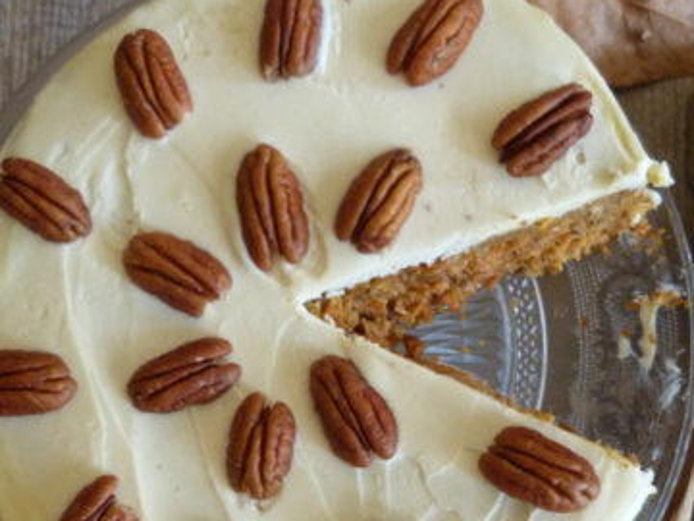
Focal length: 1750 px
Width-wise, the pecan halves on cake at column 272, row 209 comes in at two centimetres.
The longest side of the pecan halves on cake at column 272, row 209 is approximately three centimetres.
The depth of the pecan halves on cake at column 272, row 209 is fifty centimetres.
